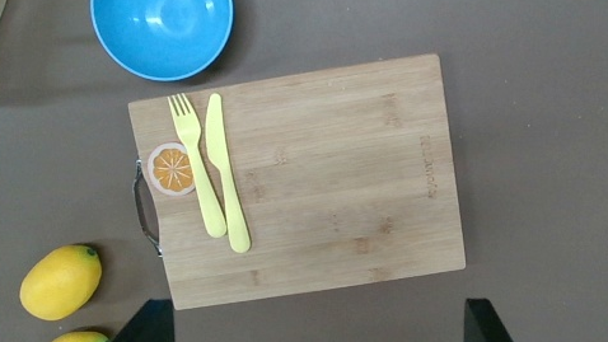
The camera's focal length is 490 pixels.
How far should the jaws open to grab the orange at (171, 172)? 45 mm
i need the depth for the orange at (171, 172) 520 mm
So how far is the orange at (171, 172) from the yellow knife at (215, 130)? 66 mm
